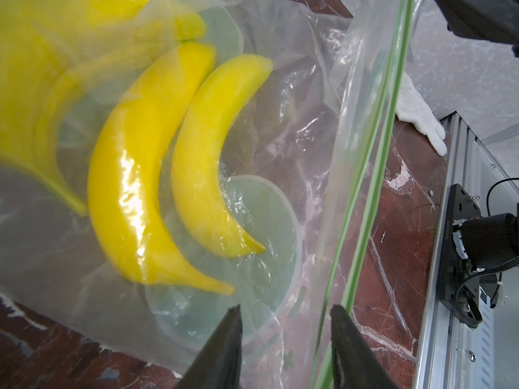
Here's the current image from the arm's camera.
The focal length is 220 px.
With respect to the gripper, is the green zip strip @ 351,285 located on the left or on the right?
I'd say right.

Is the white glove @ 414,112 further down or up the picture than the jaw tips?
The white glove @ 414,112 is further up in the picture.

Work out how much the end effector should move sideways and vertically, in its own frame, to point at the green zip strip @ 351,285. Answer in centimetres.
Go 6.4cm to the right and 8.5cm down.

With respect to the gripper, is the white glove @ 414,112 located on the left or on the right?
I'd say right.

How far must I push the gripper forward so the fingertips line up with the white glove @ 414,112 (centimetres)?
About 32.4cm along the axis.

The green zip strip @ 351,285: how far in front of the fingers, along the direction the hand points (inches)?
Approximately 3.6in.

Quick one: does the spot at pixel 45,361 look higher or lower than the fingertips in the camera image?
The spot at pixel 45,361 is lower in the camera image.

